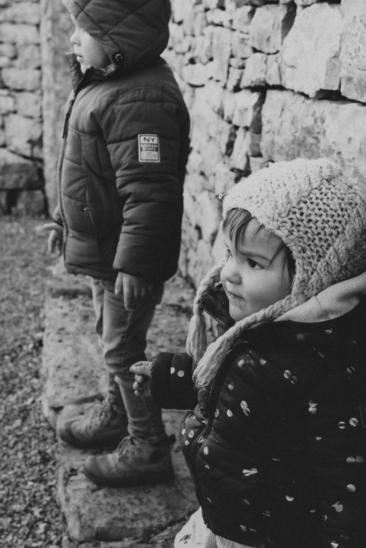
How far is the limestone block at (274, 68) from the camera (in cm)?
236.3
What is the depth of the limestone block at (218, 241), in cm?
322.9
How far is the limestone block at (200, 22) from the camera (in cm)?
356.2
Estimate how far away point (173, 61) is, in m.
4.266
